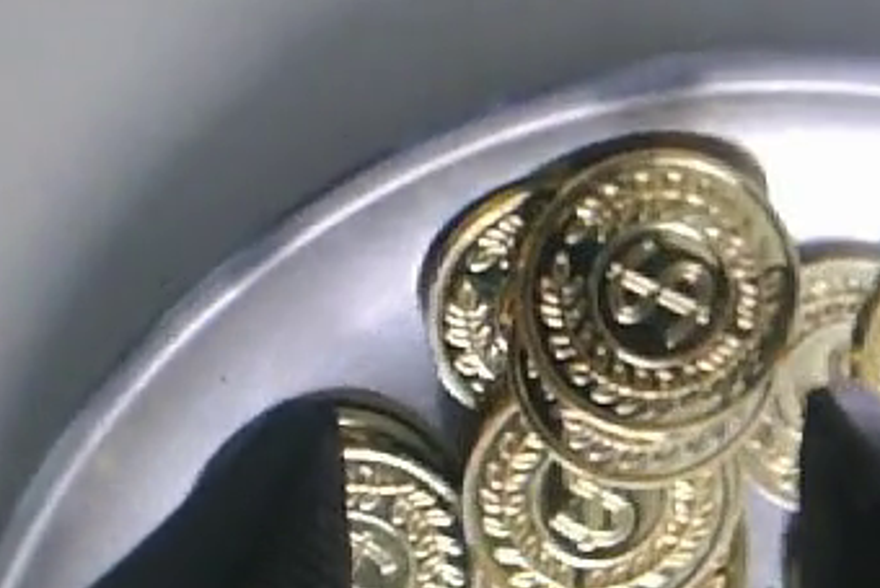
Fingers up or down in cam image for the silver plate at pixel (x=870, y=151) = Up.
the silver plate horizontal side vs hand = Right.
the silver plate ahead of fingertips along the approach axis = 2 in.
